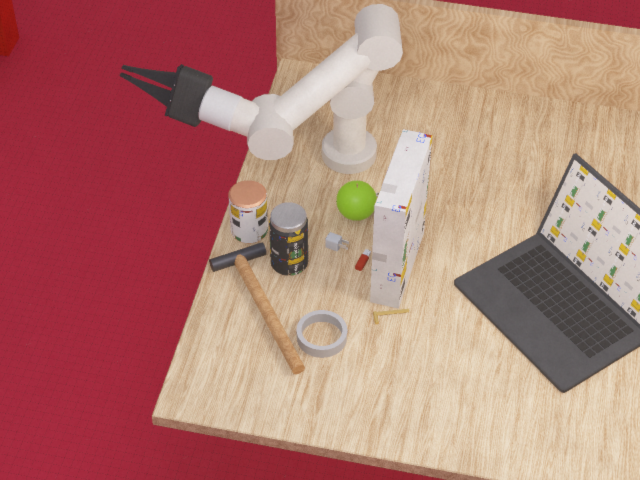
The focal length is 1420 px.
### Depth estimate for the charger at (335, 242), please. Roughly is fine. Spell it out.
Two hundred seventy-seven centimetres.

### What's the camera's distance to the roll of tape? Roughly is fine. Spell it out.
Two hundred sixty-six centimetres.

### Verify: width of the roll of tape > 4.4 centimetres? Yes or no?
Yes.

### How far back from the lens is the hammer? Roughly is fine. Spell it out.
Two hundred sixty-seven centimetres.

